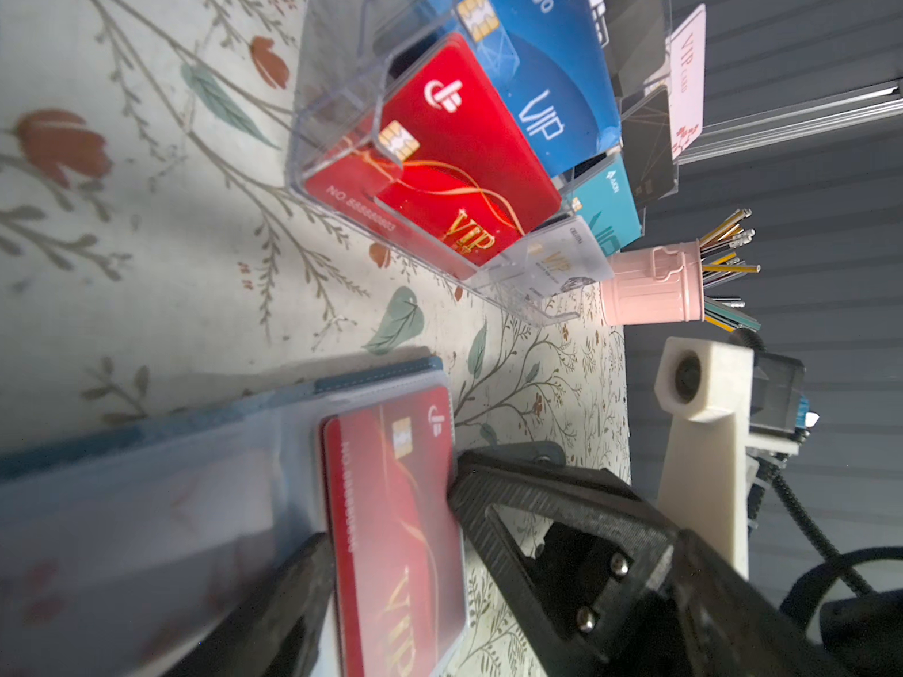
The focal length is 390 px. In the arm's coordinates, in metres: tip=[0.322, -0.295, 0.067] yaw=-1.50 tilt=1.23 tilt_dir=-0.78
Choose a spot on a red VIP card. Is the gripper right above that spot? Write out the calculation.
Red VIP card: pixel (388, 443)
Where the gripper would land: (372, 537)
Error right in the image ≈ 0.004 m
Error up in the image ≈ 0.024 m
Image right, in the arm's axes = (cos(yaw), sin(yaw)) = (cos(-1.50), sin(-1.50)) = (0.071, -0.997)
Image up, in the arm's axes = (-sin(yaw), cos(yaw)) = (0.997, 0.071)
Move = error right · image right + error up · image up = 0.004 · (0.071, -0.997) + 0.024 · (0.997, 0.071) = (0.024, -0.002) m
Target = tip + move = (0.322, -0.295) + (0.024, -0.002) = (0.346, -0.297) m
Distance to move = √(0.024² + (-0.002)²) = 0.024 m
Lined up (within 0.02 m)? 0.024 ≥ 0.02, so no
